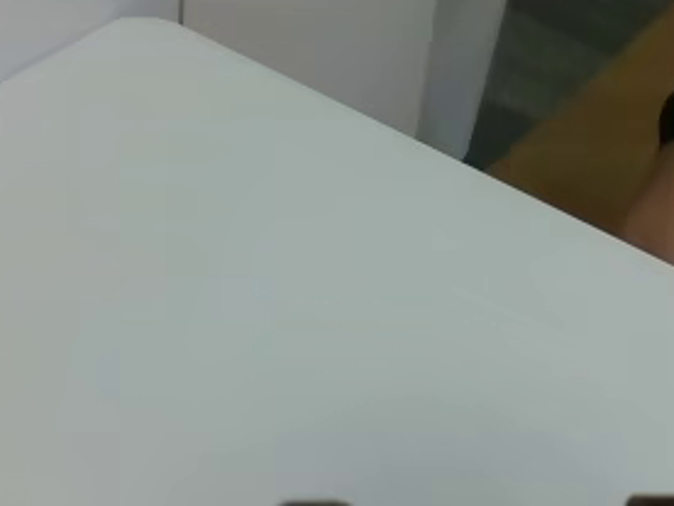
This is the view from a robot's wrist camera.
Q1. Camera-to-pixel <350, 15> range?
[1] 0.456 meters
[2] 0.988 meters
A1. [2]

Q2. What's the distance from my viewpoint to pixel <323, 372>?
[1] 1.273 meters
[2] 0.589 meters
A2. [2]

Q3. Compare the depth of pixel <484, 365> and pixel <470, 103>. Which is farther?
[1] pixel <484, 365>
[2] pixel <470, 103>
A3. [2]

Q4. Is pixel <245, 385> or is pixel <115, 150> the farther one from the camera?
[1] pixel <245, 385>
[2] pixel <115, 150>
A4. [2]

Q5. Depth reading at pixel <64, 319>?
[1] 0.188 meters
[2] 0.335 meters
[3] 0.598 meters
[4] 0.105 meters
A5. [3]

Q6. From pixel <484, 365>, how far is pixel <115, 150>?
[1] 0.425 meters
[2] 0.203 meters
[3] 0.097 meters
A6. [2]

